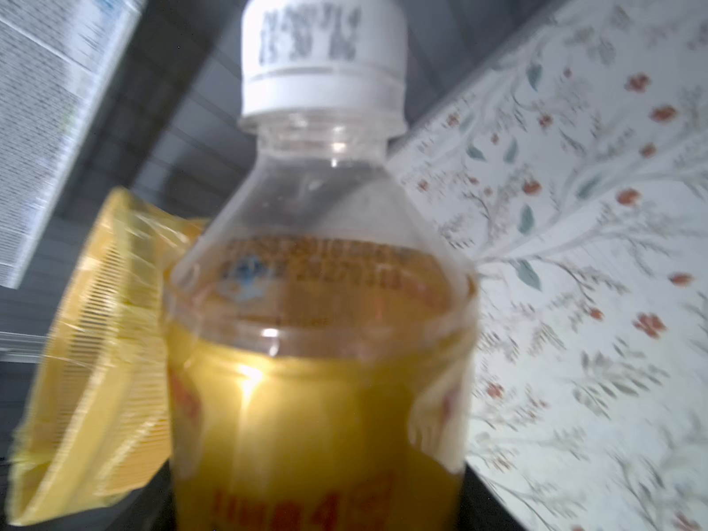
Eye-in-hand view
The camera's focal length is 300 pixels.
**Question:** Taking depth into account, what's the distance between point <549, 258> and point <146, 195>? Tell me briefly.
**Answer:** Just about 53.8 centimeters.

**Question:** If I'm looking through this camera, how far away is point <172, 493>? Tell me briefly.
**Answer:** Roughly 5.7 centimeters.

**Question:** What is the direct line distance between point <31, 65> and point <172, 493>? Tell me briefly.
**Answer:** About 37.9 centimeters.

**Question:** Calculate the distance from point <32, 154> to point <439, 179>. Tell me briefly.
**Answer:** Straight line: 49.2 centimeters.

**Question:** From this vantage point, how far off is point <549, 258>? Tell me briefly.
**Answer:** Maybe 31.9 centimeters.

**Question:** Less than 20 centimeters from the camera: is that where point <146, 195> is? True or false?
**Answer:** false

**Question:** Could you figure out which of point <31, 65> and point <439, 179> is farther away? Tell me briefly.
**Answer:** Point <439, 179>, by depth.

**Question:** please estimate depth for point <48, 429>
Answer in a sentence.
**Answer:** I'd say 27.7 centimeters.

